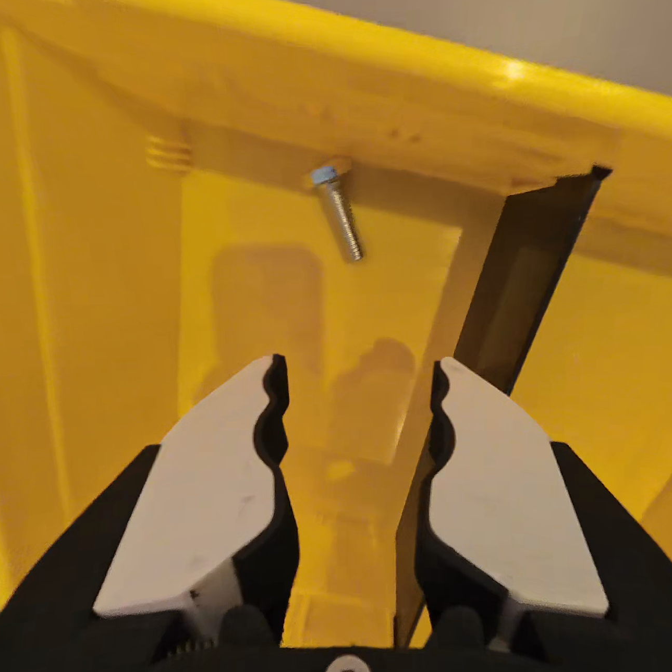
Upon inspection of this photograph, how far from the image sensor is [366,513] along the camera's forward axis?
0.230 metres

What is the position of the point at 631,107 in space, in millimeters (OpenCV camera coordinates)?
(51, -38, 75)

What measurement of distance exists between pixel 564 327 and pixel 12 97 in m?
0.200

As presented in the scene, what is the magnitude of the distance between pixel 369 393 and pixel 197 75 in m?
0.140

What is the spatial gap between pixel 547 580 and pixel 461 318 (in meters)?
0.141

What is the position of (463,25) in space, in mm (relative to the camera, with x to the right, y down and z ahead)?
(47, -107, 163)

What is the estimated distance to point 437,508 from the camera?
2.82 inches

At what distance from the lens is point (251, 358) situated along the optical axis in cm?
20.9

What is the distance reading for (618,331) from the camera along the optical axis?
0.183 m

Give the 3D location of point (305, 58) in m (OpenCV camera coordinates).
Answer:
(-0.005, -0.049, 0.086)

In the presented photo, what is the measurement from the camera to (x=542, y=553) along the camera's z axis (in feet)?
0.204

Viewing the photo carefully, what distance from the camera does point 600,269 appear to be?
177mm

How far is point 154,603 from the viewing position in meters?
0.059

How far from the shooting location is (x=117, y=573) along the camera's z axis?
0.208 ft

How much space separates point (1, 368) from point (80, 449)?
4.9 cm

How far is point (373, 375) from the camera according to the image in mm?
204
